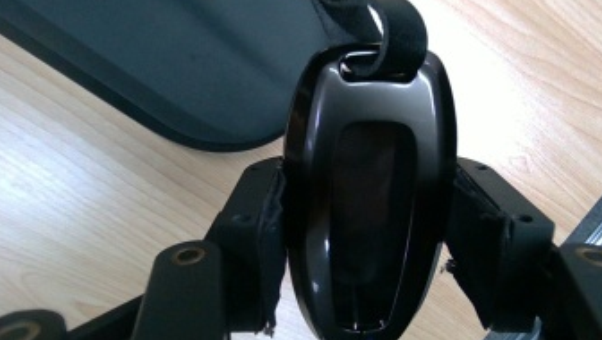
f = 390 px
**What's the straight distance from the glossy black key fob located at 368,219 over to the surface at 481,77? I need it in inches.**
Roughly 9.2 in in a straight line.

**What distance is there between the tray located at 131,49 and the surface at 558,294? I need it in inches.**
approx 10.9 in

**How far is the surface at 488,238 located from the surface at 72,108? I need it in inches.**
It's about 11.2 in.

**How far away does the glossy black key fob located at 368,219 sit from the point where this was shot? I need it in inches.**
I'd estimate 3.6 in.

**How far from the camera would you say the surface at 558,120 is? I need it in inches.**
11.3 in or so.

**What is the direct line distance between the surface at 558,120 and the surface at 289,314? I need it in inches.**
Close to 10.2 in.

**what is distance of the tray located at 131,49 to the camera
I need it in inches.**
10.6 in, roughly.

**What's the camera's distance to the surface at 481,77? I need it in inches.**
Somewhere near 11.0 in.

